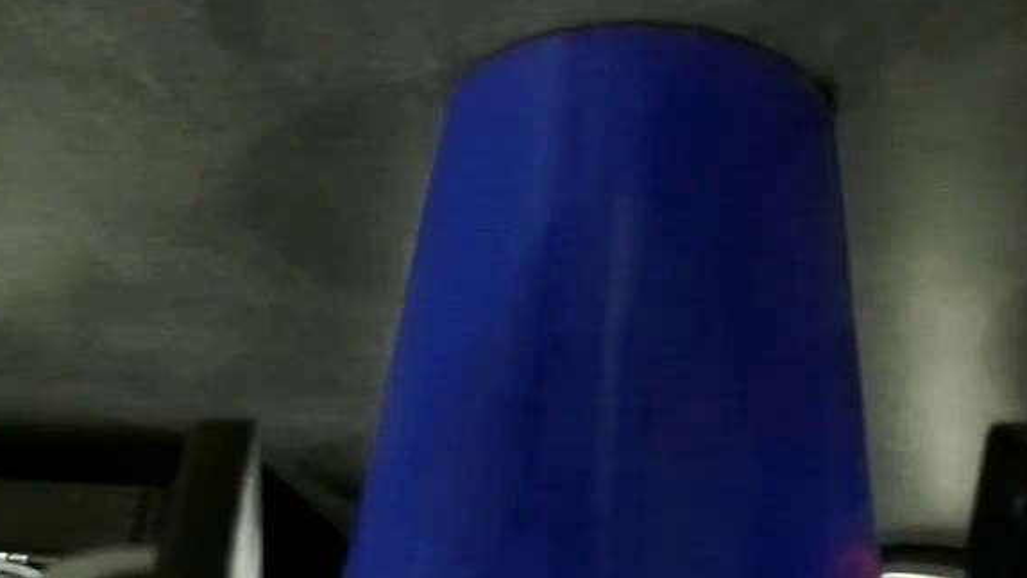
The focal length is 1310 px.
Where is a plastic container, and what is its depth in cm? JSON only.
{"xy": [611, 575], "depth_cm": 14.8}
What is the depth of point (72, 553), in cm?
38.0
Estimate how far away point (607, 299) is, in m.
0.166
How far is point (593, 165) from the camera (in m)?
0.178
